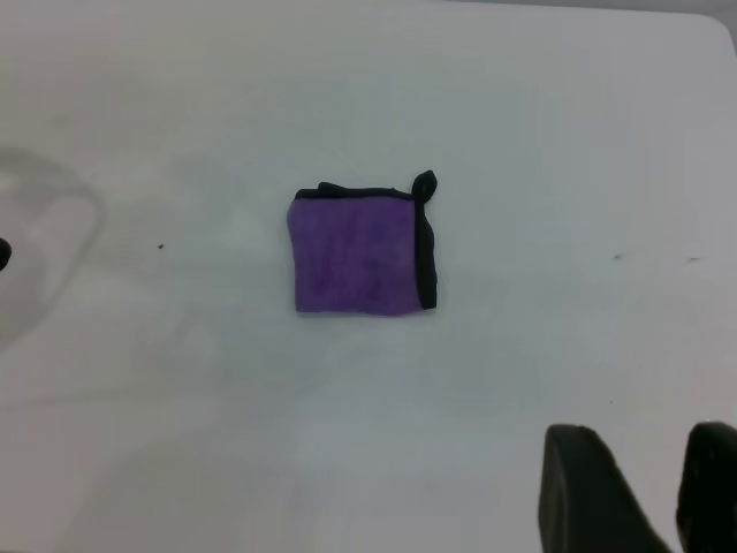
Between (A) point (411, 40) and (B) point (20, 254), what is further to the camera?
(A) point (411, 40)

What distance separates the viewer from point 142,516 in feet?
1.53

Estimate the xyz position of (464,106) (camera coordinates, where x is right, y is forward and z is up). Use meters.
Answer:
(0.097, 0.667, 0.167)

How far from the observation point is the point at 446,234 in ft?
1.93

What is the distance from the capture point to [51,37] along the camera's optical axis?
70.4cm

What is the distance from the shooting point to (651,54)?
707mm

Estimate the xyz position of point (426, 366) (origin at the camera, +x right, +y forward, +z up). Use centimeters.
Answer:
(4.8, 52.6, -6.4)

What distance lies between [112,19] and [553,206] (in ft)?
1.57

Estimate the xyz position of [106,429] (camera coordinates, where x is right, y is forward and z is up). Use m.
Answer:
(-0.180, 0.498, -0.104)

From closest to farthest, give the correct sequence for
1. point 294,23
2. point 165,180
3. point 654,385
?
point 654,385
point 165,180
point 294,23

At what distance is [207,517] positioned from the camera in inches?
18.35

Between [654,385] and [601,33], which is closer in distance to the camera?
[654,385]

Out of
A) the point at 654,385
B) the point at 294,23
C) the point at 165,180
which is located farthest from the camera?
the point at 294,23

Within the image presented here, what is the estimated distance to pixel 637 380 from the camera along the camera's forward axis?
0.52 metres

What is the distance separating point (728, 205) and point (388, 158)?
0.970ft

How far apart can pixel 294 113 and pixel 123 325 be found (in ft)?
0.83

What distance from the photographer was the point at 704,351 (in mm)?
534

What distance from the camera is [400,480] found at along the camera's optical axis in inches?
18.92

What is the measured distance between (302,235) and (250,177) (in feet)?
0.27

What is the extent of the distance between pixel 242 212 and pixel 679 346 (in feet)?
1.20

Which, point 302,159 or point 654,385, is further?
point 302,159

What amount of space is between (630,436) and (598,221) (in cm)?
18.9

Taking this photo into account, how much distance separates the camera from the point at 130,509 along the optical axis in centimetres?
46.8
